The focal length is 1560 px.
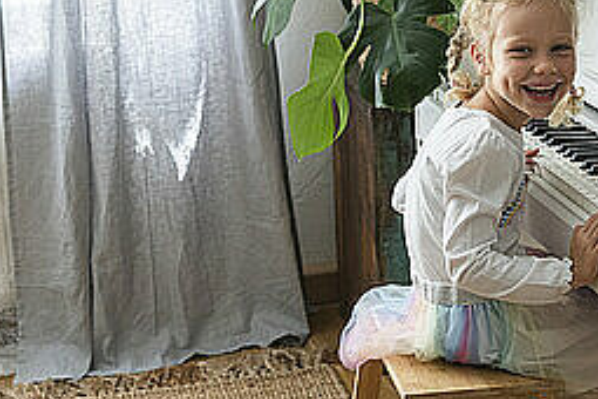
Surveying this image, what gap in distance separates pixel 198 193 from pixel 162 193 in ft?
0.27

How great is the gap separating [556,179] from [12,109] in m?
1.41

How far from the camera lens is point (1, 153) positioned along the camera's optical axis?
3.44m

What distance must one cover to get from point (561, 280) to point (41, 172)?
154 centimetres

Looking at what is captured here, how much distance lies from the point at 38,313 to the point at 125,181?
347 millimetres

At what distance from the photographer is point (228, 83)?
344 cm

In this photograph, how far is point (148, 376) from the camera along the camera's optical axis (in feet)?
11.2

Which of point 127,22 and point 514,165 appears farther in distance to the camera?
point 127,22

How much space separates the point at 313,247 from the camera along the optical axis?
12.3ft

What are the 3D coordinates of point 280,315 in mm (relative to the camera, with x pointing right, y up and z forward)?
(-42, -262, 3559)

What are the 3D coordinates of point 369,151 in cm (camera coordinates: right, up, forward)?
(15, 10, 329)

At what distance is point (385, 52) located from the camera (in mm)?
2701

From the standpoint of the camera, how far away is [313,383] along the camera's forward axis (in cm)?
332

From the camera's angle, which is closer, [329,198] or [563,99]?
[563,99]

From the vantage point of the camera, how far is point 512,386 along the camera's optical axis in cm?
219

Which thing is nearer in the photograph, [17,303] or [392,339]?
[392,339]

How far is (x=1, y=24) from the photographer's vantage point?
3.30 metres

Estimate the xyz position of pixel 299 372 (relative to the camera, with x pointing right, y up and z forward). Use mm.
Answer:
(1, -369, 3384)

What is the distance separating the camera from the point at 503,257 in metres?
2.24

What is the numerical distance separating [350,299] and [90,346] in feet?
1.98

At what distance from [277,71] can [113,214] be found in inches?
19.3
